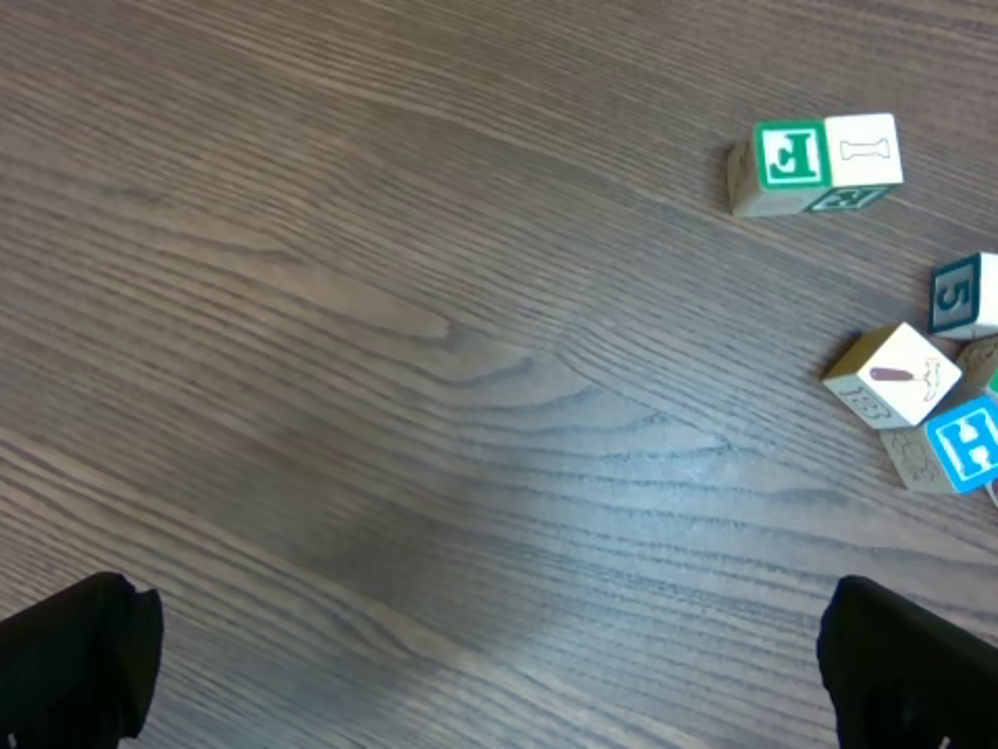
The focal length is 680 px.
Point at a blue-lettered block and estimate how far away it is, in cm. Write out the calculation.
Pixel: (972, 440)
Edges: (956, 408), (991, 479)
Span in pixels = √((991 − 956)² + (479 − 408)²) = 79 px
Real span ≈ 3.0 cm
Distance from the camera = focal length × real span / span in pixels = 680 × 3.0 / 79 = 25.8 cm
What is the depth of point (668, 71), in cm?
31.8
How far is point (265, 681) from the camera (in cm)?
28.2
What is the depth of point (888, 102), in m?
0.32
